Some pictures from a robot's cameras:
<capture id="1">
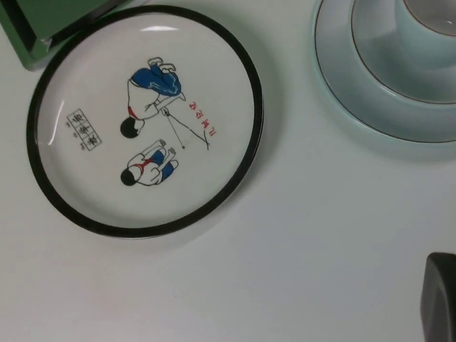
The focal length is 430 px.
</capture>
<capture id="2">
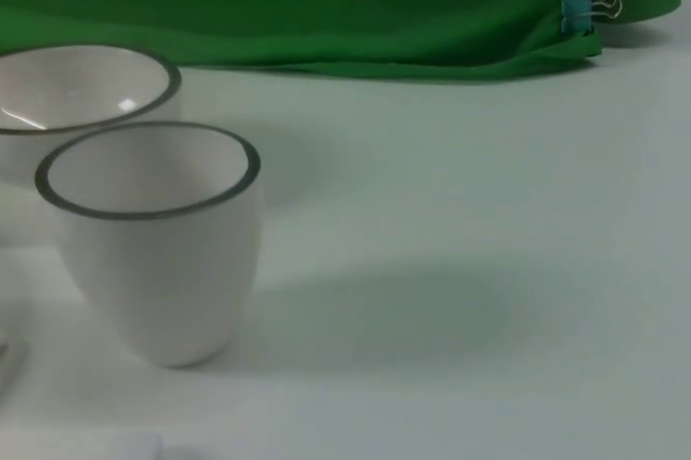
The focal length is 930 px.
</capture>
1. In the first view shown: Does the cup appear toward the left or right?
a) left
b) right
b
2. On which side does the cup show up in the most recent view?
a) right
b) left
b
